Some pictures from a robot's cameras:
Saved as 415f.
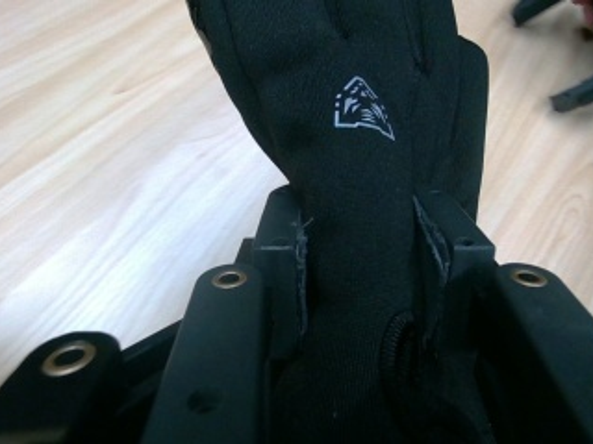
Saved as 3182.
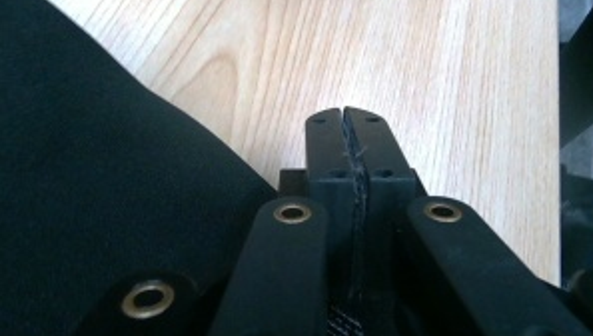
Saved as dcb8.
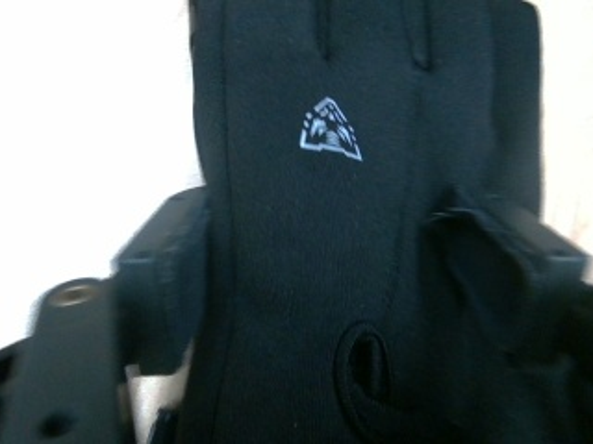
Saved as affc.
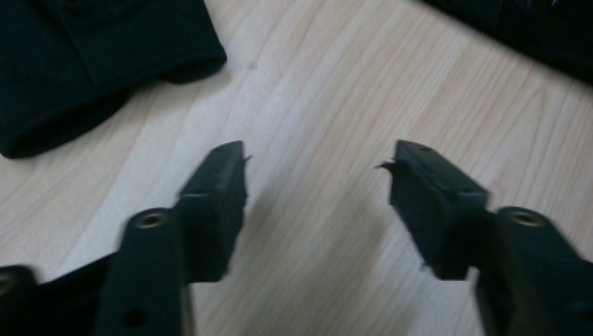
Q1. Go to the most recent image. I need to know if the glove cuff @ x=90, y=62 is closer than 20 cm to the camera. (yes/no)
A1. yes

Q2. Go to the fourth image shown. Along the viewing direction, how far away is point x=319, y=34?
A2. 14.6 cm

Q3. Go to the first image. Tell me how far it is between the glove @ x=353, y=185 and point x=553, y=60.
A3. 35.8 cm

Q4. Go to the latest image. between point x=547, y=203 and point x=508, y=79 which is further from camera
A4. point x=508, y=79

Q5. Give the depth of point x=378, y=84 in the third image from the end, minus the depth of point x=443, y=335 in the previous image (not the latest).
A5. 5.0 cm

